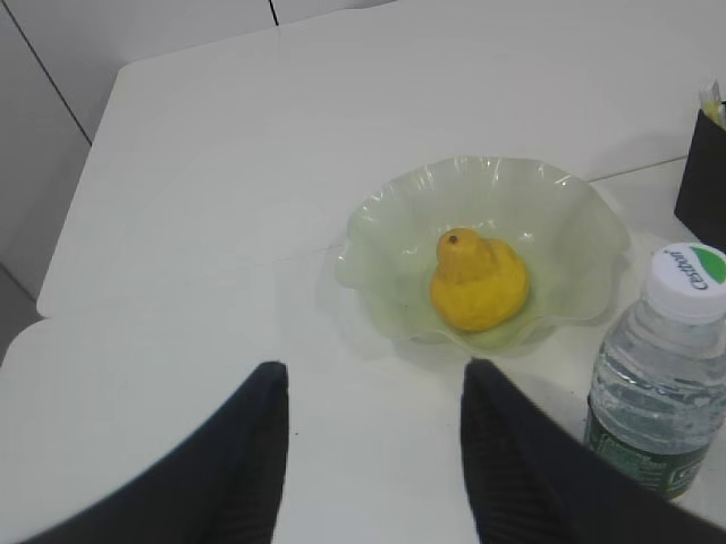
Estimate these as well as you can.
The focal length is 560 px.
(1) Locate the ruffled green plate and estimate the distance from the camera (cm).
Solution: (374, 244), 48.7 centimeters
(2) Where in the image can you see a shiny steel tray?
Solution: not in frame
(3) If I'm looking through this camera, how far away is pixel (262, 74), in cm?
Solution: 84.9
